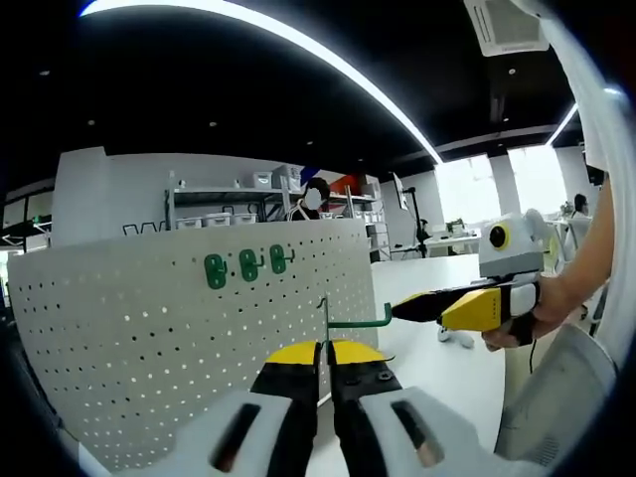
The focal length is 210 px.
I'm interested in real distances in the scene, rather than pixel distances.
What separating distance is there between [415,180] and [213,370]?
6.092 meters

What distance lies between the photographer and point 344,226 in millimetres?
452

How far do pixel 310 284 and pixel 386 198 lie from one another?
5611 millimetres

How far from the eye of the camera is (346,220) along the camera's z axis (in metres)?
0.459

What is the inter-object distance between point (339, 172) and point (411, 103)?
2540mm

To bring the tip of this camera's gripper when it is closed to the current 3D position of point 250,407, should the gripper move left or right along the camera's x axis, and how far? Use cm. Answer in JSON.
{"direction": "left", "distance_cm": 1.9}

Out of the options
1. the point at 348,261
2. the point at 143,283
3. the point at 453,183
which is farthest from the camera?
the point at 453,183

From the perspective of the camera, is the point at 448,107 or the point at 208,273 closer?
the point at 208,273

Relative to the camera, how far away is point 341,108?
2.602 meters

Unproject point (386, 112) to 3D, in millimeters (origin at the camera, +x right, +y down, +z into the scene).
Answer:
(1048, -2088, 2799)

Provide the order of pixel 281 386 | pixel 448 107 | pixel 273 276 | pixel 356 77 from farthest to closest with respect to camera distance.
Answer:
pixel 448 107 → pixel 356 77 → pixel 273 276 → pixel 281 386

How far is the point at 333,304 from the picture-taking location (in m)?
0.401

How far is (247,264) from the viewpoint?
279 mm

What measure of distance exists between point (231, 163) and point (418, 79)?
3039 millimetres

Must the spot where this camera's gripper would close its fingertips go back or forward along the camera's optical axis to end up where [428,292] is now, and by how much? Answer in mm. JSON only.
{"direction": "forward", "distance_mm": 53}

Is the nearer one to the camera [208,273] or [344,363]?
[344,363]

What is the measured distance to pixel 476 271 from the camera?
1.020 metres

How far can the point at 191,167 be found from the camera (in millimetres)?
2362

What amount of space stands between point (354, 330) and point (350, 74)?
2136 millimetres

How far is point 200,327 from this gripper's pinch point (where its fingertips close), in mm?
184

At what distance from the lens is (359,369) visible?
0.237ft

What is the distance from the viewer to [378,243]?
4.615m

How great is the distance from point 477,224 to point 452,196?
1007 mm

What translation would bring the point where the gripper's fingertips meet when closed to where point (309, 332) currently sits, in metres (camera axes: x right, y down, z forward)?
(-0.017, 0.108, 0.224)

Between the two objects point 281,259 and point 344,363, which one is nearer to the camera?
point 344,363

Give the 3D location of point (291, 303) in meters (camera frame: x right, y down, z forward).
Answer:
(-0.047, 0.098, 0.328)

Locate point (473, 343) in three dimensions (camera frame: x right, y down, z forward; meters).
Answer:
(0.395, 0.260, 0.391)
